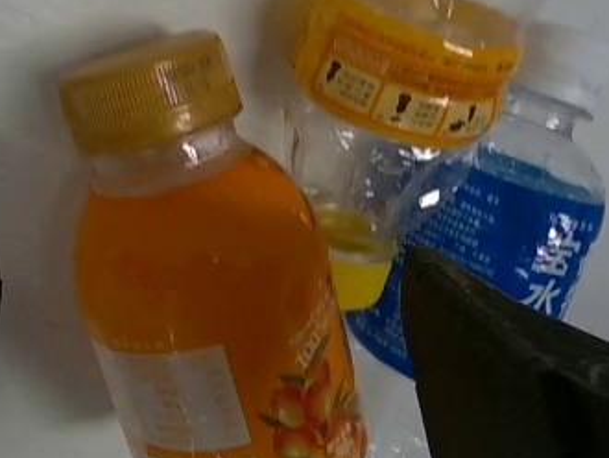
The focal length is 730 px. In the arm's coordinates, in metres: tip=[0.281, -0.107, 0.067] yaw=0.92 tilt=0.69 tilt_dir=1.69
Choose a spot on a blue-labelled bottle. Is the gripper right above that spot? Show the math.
Blue-labelled bottle: pixel (521, 226)
Where the gripper would land: (182, 247)
Gap right in the picture: about 0.105 m
Gap up in the picture: about -0.021 m, ignoring height (the point only appears above the landing spot because of the viewpoint)
Picture right, in the arm's axes = (cos(yaw), sin(yaw)) = (cos(0.92), sin(0.92)) = (0.606, 0.796)
Picture up, in the arm's axes = (-sin(yaw), cos(yaw)) = (-0.796, 0.606)
Move = gap right * picture right + gap up * picture up = 0.105 * (0.606, 0.796) + (-0.021) * (-0.796, 0.606) = (0.080, 0.071) m
Goal = tip + move = (0.281, -0.107) + (0.080, 0.071) = (0.361, -0.036) m
Length of the move = sqrt(0.080^2 + 0.071^2) = 0.107 m
Lined up (within 0.02 m)? 0.107 >= 0.02, so no
